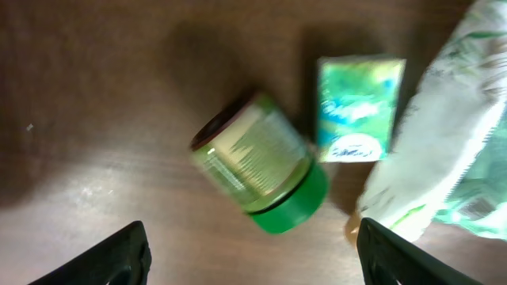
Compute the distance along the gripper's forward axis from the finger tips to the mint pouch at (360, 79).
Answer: roughly 9.4 centimetres
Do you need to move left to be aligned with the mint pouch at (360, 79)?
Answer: nope
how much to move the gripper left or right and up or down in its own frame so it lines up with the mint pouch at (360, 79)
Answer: 6.8 centimetres right, 3.7 centimetres up
